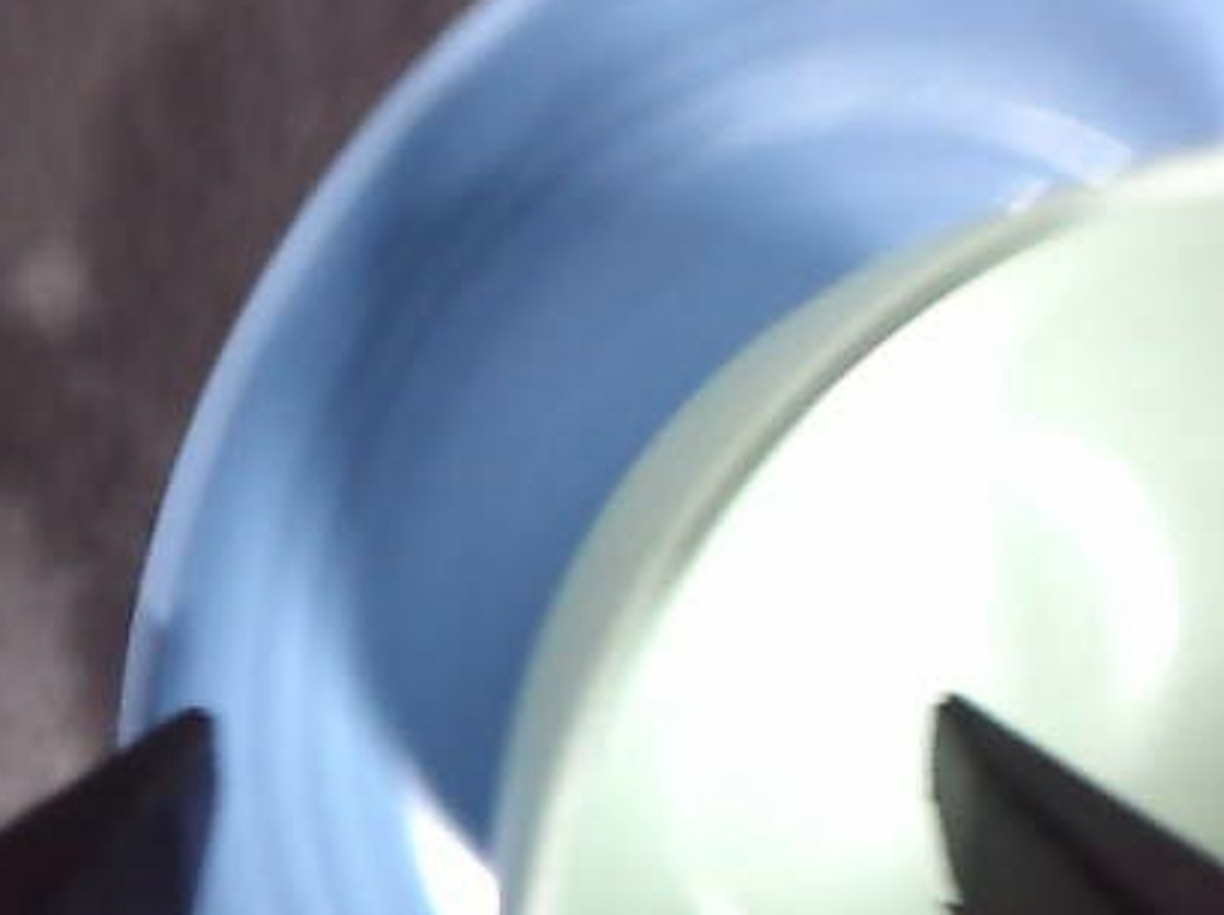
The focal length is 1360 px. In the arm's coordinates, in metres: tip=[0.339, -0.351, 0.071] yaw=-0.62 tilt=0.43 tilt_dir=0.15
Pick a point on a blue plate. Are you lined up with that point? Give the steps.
Blue plate: at (905, 7)
Where the gripper would land: (539, 695)
Offset right in the image ≈ 0.051 m
Offset up in the image ≈ 0.075 m
Image right, in the arm's axes = (cos(yaw), sin(yaw)) = (cos(-0.62), sin(-0.62)) = (0.814, -0.581)
Image up, in the arm's axes = (-sin(yaw), cos(yaw)) = (0.581, 0.814)
Move = offset right * image right + offset up * image up = 0.051 * (0.814, -0.581) + 0.075 * (0.581, 0.814) = (0.085, 0.031) m
Goal = tip + move = (0.339, -0.351) + (0.085, 0.031) = (0.424, -0.320) m
Length of the move = sqrt(0.085^2 + 0.031^2) = 0.090 m
Lined up (within 0.02 m)? 0.090 >= 0.02, so no
